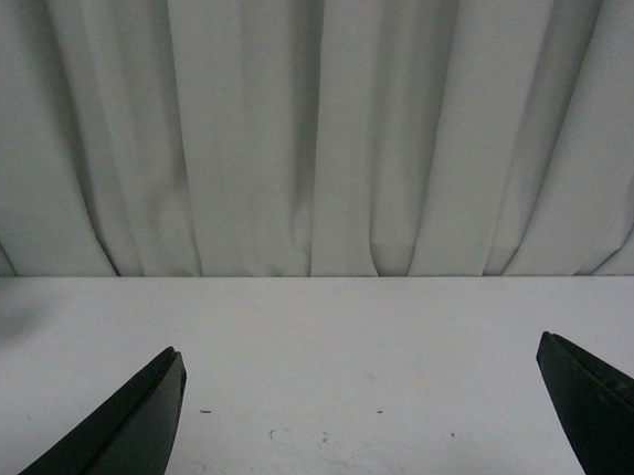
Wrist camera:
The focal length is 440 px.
> Tell me how far into the scene the spot at <175, 70> sits, measured from the camera. Measure in inches. A rough figure will do. Just the number.
17
> Can you tell how far the spot at <253, 119> is from the camera? Measure in inches. A rough figure will do. Just the number.
18
> Estimate how far from the lens the spot at <529, 82> is. Measure in inches. A rough figure will do. Just the number.
17
> Of the spot at <334, 7> and the spot at <404, 249>, which is a longer way from the camera?
spot at <404, 249>
> The spot at <39, 229> is how far from the camera? Measure in inches. A rough figure will do. Just the number.
21
